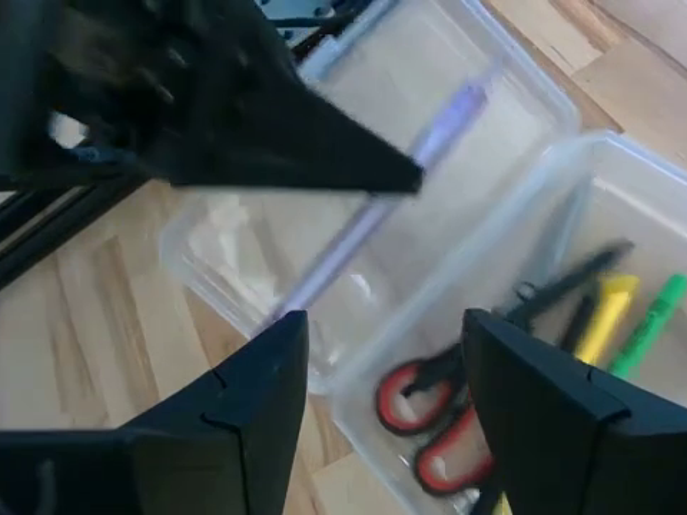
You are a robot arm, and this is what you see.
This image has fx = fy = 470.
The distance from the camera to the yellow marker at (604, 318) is 23.3cm.
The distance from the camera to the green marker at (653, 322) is 23.2cm.
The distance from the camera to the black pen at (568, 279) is 24.8cm.
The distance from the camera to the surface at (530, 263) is 26.6cm.
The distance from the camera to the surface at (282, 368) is 7.7cm.
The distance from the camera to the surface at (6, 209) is 45.1cm.
